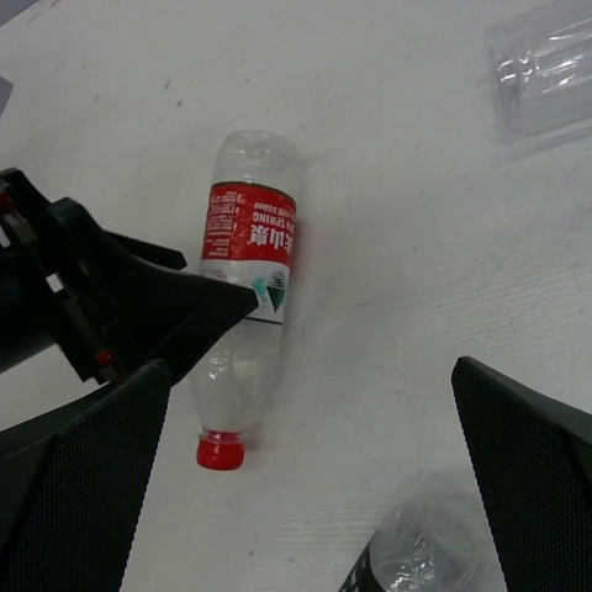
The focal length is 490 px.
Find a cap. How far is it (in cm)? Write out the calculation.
Pixel: (222, 449)
Endpoints: (198, 448), (245, 453)
Apparent size = sqrt((245 - 198)**2 + (453 - 448)**2) = 47 px
True size ~ 3.1 cm
Depth = focal length * true size / apparent size = 490 * 3.1 / 47 = 32.3 cm
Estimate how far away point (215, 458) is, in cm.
31.6
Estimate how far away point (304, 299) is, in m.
0.352
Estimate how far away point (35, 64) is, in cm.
52.3
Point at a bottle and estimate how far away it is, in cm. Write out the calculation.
Pixel: (258, 172)
Endpoints: (219, 468), (263, 132)
Apparent size = sqrt((263 - 219)**2 + (468 - 132)**2) = 339 px
True size ~ 22.4 cm
Depth = focal length * true size / apparent size = 490 * 22.4 / 339 = 32.4 cm
